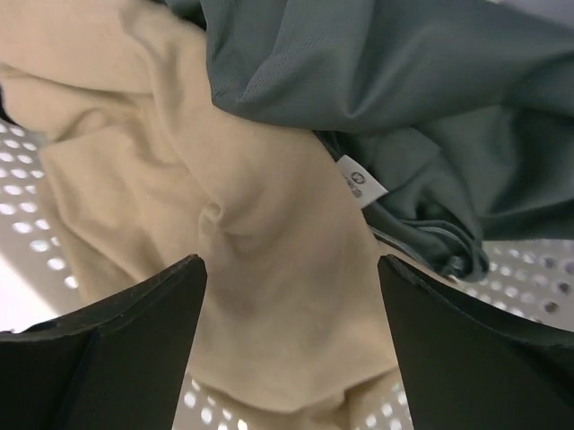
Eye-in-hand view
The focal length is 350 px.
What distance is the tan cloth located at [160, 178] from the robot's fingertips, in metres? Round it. 0.07 m
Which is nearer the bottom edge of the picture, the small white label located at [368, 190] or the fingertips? the fingertips
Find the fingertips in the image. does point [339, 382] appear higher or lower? lower
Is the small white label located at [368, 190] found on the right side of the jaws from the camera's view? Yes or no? yes
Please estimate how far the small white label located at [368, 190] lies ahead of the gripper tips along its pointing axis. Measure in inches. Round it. 1 in
